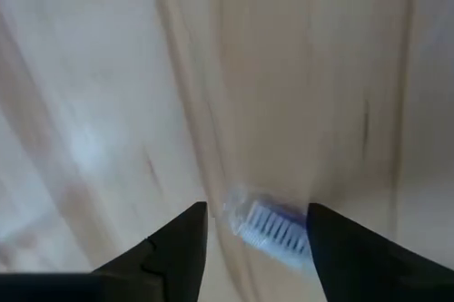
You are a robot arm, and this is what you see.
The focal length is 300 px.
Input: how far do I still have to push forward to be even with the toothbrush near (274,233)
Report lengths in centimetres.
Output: Approx. 0.9 centimetres.
